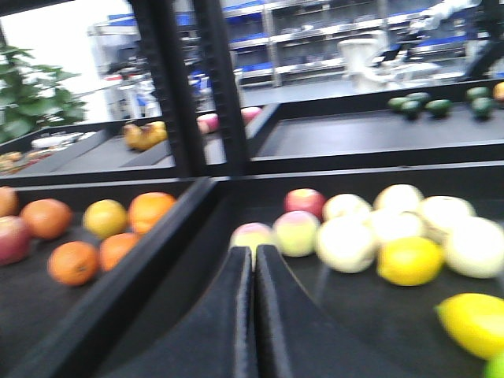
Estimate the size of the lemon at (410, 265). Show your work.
Real size ≈ 6.6 cm
Opposite edges: (410, 237), (410, 285)
Apparent size = 285 - 237 = 48 px
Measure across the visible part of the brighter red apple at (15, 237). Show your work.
Real size ≈ 9.3 cm
Opposite edges: (15, 216), (15, 261)
Apparent size = 261 - 216 = 45 px
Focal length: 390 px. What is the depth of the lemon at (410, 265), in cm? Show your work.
Depth = focal length × real size / apparent size = 390 × 6.6 / 48 = 53.6 cm
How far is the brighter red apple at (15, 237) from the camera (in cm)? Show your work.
Depth = focal length × real size / apparent size = 390 × 9.3 / 45 = 80.6 cm
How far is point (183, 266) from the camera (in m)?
0.638
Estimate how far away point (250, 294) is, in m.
0.107
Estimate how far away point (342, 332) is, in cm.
7.4
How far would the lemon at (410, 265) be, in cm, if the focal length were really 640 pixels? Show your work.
Depth = focal length × real size / apparent size = 640 × 6.6 / 48 = 88.0 cm
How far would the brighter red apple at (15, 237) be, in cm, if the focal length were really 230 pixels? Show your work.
Depth = focal length × real size / apparent size = 230 × 9.3 / 45 = 47.5 cm
